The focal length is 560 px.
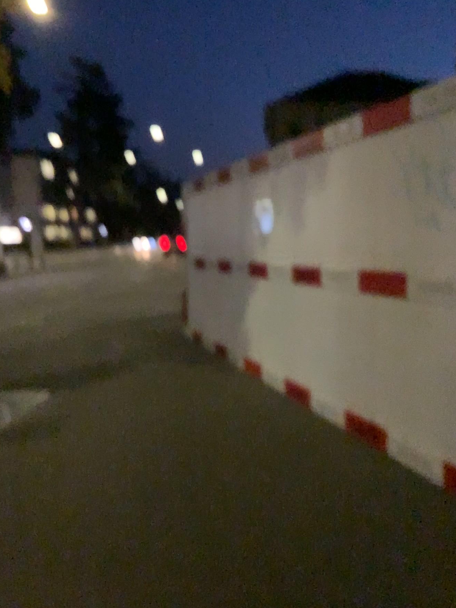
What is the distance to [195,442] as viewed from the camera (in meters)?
3.80

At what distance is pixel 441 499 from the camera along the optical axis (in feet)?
9.57

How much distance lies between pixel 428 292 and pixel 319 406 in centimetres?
152

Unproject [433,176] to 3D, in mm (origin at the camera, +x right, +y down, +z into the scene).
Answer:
(1090, -678, 2979)

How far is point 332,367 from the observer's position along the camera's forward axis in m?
4.09

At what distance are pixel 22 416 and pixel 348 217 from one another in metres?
2.93

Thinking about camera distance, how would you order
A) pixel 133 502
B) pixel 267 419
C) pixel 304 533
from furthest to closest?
pixel 267 419, pixel 133 502, pixel 304 533

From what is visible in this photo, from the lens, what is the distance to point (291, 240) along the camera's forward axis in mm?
4663

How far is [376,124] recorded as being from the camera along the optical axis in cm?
343

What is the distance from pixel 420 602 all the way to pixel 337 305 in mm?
2187

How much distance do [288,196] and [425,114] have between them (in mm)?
1791

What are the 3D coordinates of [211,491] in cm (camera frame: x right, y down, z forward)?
(-9, 101, 303)

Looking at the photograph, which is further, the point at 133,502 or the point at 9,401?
the point at 9,401

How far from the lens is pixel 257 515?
2763mm

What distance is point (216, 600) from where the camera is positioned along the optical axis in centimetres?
211

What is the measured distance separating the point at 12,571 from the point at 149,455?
131 cm

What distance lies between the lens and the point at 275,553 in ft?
7.95

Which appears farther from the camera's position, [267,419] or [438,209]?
[267,419]

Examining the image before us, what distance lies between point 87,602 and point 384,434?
81.3 inches

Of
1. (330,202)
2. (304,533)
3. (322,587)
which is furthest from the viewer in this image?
(330,202)

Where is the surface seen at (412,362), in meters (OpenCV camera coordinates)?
(1.05, 0.33, 3.21)

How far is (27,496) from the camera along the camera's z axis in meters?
3.00
